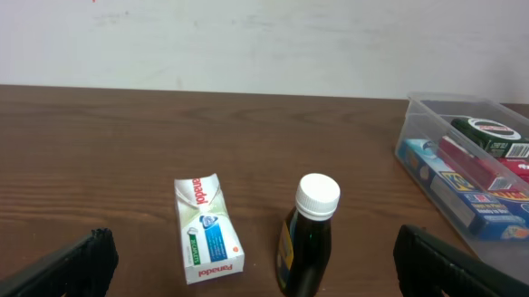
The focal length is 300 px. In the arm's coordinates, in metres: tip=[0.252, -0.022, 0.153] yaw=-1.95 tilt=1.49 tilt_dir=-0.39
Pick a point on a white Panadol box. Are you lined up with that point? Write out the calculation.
White Panadol box: at (213, 253)
Going straight down, the gripper lands: below the image
Error right in the image ≈ -0.015 m
Error up in the image ≈ 0.097 m
Image right, in the arm's axes = (cos(yaw), sin(yaw)) = (cos(-1.95), sin(-1.95)) = (-0.370, -0.929)
Image up, in the arm's axes = (-sin(yaw), cos(yaw)) = (0.929, -0.370)
Move = error right * image right + error up * image up = -0.015 * (-0.370, -0.929) + 0.097 * (0.929, -0.370) = (0.096, -0.022) m
Target = tip + move = (0.252, -0.022) + (0.096, -0.022) = (0.348, -0.044) m
Distance to move = sqrt(0.096^2 + (-0.022)^2) = 0.098 m
Lined up (within 0.02 m)? 0.098 >= 0.02, so no
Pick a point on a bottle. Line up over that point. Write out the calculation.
Bottle: at (303, 250)
Going straight down, the gripper lands: below the image
Error right in the image ≈ 0.053 m
Error up in the image ≈ 0.080 m
Image right, in the arm's axes = (cos(yaw), sin(yaw)) = (cos(-1.95), sin(-1.95)) = (-0.370, -0.929)
Image up, in the arm's axes = (-sin(yaw), cos(yaw)) = (0.929, -0.370)
Move = error right * image right + error up * image up = 0.053 * (-0.370, -0.929) + 0.080 * (0.929, -0.370) = (0.055, -0.079) m
Target = tip + move = (0.252, -0.022) + (0.055, -0.079) = (0.307, -0.101) m
Distance to move = sqrt(0.055^2 + (-0.079)^2) = 0.096 m
Lined up before the move (within 0.02 m)? 0.096 >= 0.02, so no
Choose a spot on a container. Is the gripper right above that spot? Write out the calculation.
Container: at (483, 196)
Going straight down, the gripper lands: below the image
Error right in the image ≈ 0.253 m
Error up in the image ≈ 0.161 m
Image right, in the arm's axes = (cos(yaw), sin(yaw)) = (cos(-1.95), sin(-1.95)) = (-0.370, -0.929)
Image up, in the arm's axes = (-sin(yaw), cos(yaw)) = (0.929, -0.370)
Move = error right * image right + error up * image up = 0.253 * (-0.370, -0.929) + 0.161 * (0.929, -0.370) = (0.056, -0.295) m
Target = tip + move = (0.252, -0.022) + (0.056, -0.295) = (0.308, -0.317) m
Distance to move = sqrt(0.056^2 + (-0.295)^2) = 0.300 m
Lined up (within 0.02 m)? 0.300 >= 0.02, so no
